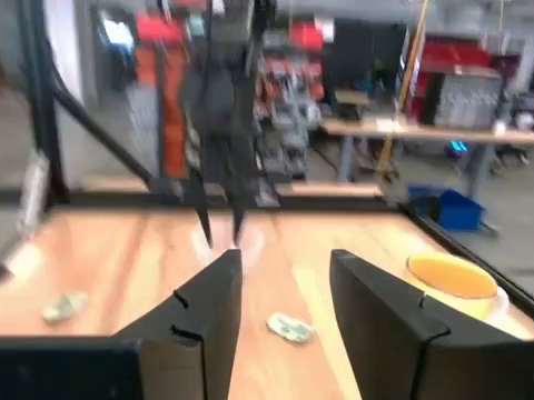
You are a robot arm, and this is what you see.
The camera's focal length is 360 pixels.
How much should the end effector move right or left, up or down, and forward or back to get to the cup @ (452, 279), in millimeters?
Answer: right 213; down 164; forward 246
